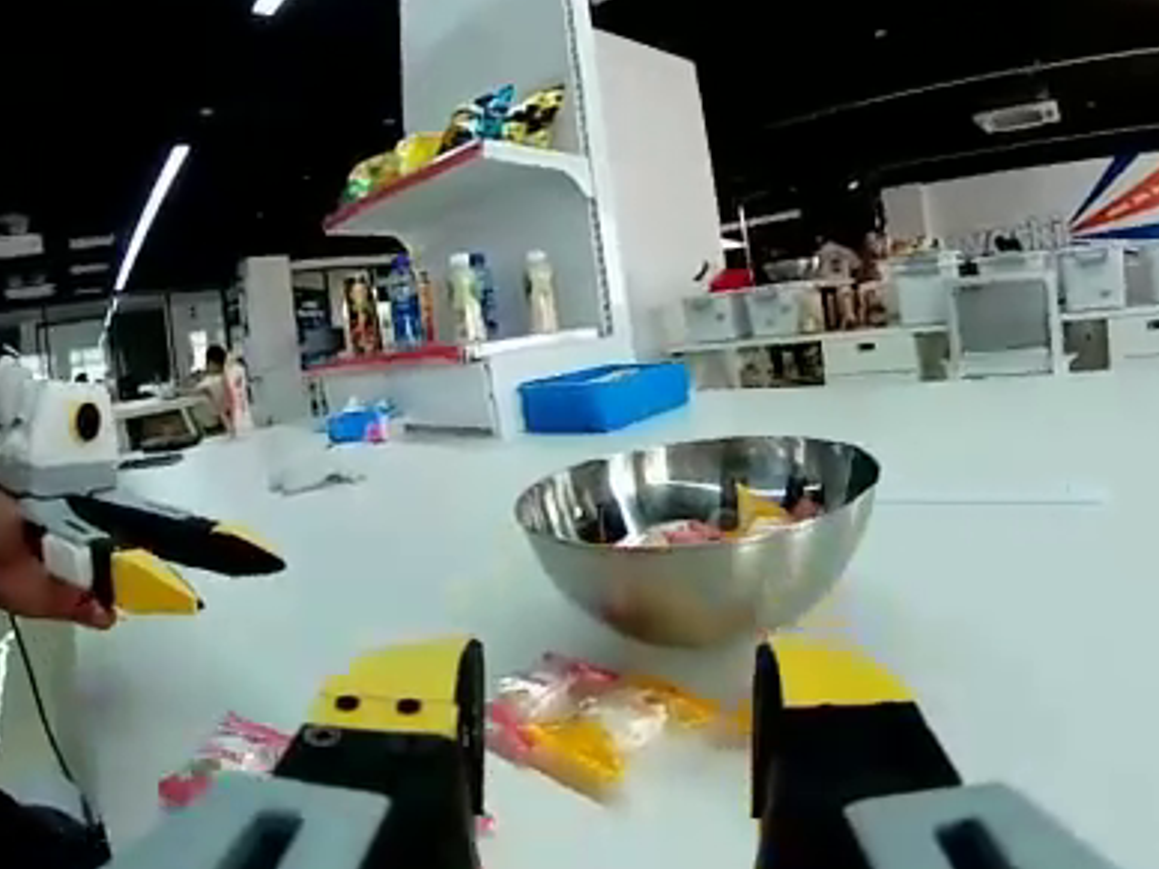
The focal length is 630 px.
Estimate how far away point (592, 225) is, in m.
1.32
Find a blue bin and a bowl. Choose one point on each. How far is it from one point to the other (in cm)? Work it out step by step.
Blue bin: at (604, 398), depth ≈ 100.9 cm
Bowl: at (691, 595), depth ≈ 25.4 cm
Offset across the image ≈ 5.4 cm
Depth offset = 100.9 - 25.4 = 75.5 cm
Straight-line distance = √(offset across the image² + depth offset²) = √(5.4² + 75.5²) = 75.7 cm
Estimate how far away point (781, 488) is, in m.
0.39
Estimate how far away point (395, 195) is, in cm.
130.0
